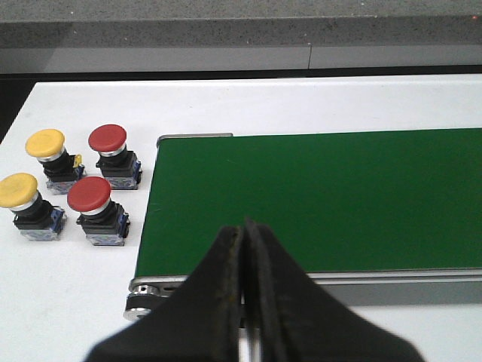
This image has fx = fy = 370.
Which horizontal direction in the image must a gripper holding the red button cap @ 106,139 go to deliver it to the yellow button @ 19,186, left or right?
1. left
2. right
1. left
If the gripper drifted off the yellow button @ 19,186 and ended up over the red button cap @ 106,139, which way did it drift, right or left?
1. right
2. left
1. right
